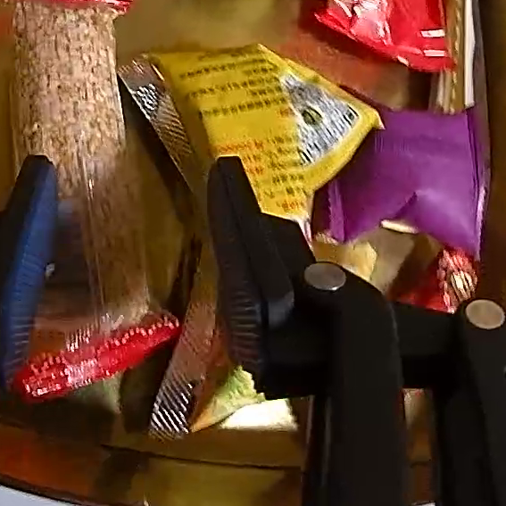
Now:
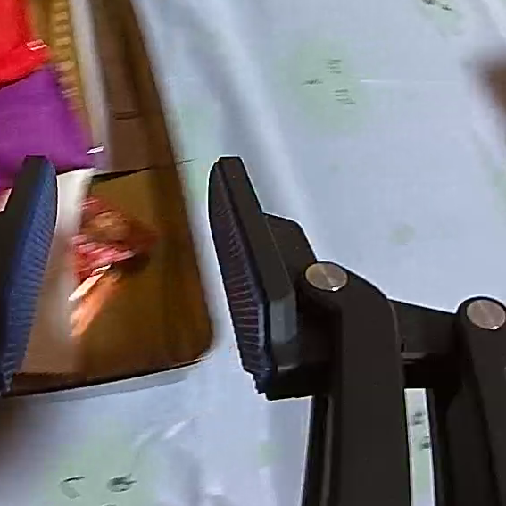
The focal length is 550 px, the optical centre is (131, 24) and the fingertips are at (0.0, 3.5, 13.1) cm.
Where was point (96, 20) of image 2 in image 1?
[476, 37]
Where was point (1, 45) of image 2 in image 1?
[411, 16]
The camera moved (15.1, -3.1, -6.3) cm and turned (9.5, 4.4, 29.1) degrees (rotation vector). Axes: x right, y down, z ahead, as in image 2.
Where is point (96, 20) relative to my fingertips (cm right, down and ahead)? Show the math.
In image 1: (476, 37)
Lens distortion: too large to triangulate
Depth by eye ≈ 29.3 cm
Right of the camera = (x - centre x) * depth / focal length = (96 - 131) * 29.3 / 550 = -1.9 cm
Down from the camera = (y - centre y) * depth / focal length = (20 - 24) * 29.3 / 550 = -0.2 cm
Offset = (right, down, depth) - fingertips = (-1.9, -0.2, 29.3) - (0.0, 3.5, 13.1) = (-1.9, -3.7, 16.2) cm
Between the fingers? no
